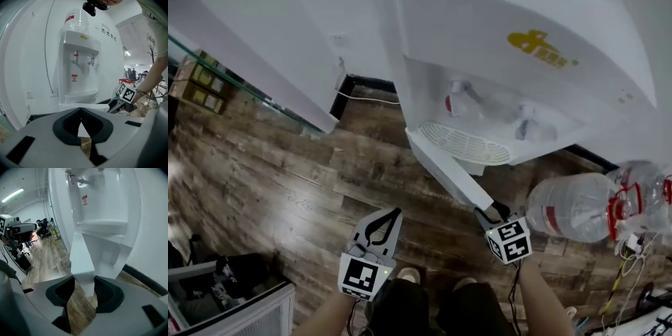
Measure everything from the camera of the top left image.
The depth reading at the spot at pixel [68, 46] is 228 millimetres.
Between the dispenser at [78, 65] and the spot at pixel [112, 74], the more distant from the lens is the spot at pixel [112, 74].
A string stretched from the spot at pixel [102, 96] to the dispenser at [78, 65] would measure 738 millimetres.
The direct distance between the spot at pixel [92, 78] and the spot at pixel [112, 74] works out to 751 millimetres.
